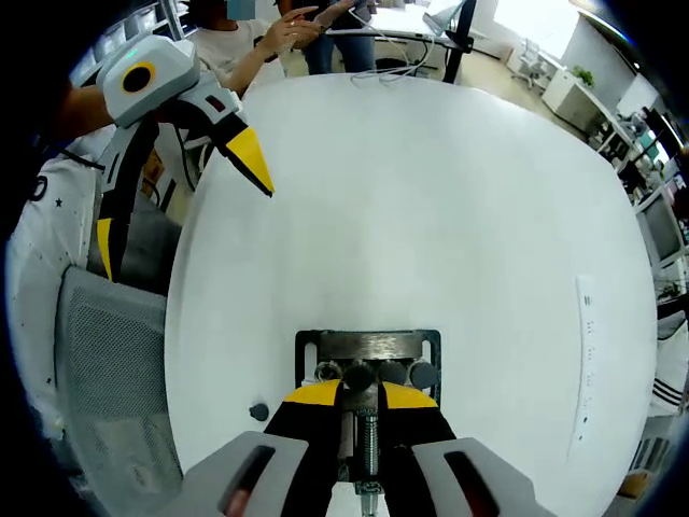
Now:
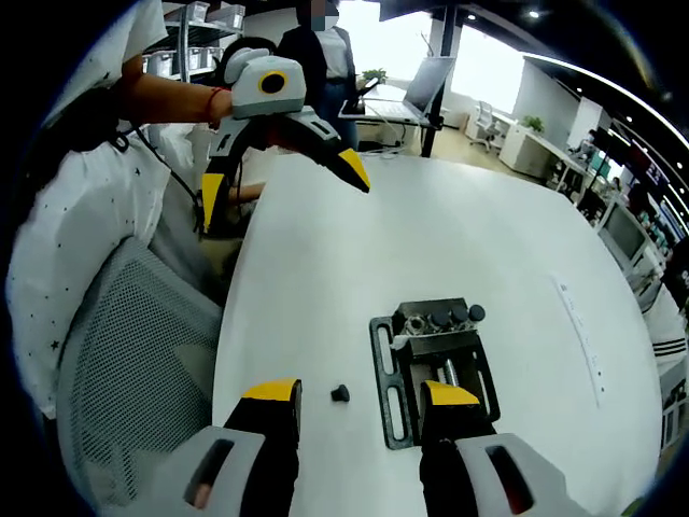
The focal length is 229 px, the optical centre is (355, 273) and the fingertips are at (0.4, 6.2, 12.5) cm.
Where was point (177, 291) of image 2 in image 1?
[121, 297]
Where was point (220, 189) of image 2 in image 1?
[110, 234]
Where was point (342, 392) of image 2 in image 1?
[257, 412]
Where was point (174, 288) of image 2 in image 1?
[118, 296]
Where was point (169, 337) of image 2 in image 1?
[125, 340]
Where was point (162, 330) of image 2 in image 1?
[119, 334]
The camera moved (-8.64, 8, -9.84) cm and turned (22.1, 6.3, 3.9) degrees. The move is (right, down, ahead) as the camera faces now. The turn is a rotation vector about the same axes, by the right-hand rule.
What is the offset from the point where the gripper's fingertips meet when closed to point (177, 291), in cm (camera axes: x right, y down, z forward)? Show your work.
In image 1: (121, 297)
Lens distortion: too large to triangulate
Depth: about 20.2 cm
Right of the camera: about -20.3 cm
Down from the camera: about 2.0 cm
From the fingertips = (right, down, depth) - fingertips = (-20.3, 2.0, 20.2) - (0.4, 6.2, 12.5) = (-20.7, -4.2, 7.7) cm
Between the fingers? no
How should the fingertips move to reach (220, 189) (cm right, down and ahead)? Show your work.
In image 1: (110, 234)
Lens distortion: too large to triangulate
Depth: about 15.9 cm
Right of the camera: about -11.4 cm
Down from the camera: about -7.1 cm
From the fingertips = (right, down, depth) - fingertips = (-11.4, -7.1, 15.9) - (0.4, 6.2, 12.5) = (-11.8, -13.3, 3.4) cm
Between the fingers? no
